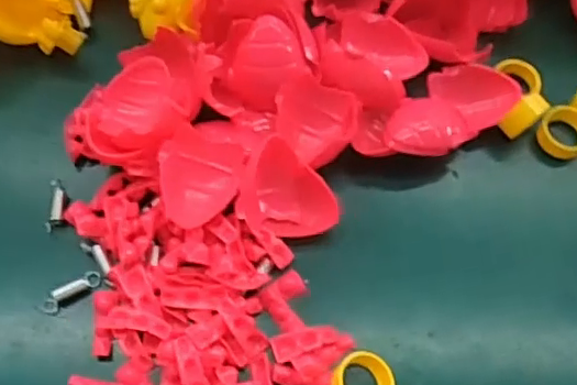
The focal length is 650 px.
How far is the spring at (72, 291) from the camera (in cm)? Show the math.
Opposite edges: (41, 310), (99, 273)
Physical size ~ 3.1 cm
Size in the image = sqrt((99 - 41)**2 + (310 - 273)**2) = 69 px
Distance from the camera = focal length * physical size / size in the image = 650 * 3.1 / 69 = 29.2 cm
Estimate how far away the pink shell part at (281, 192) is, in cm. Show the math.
Opposite edges: (256, 147), (333, 227)
Physical size ~ 5.3 cm
Size in the image = sqrt((333 - 256)**2 + (227 - 147)**2) = 111 px
Distance from the camera = focal length * physical size / size in the image = 650 * 5.3 / 111 = 31.0 cm
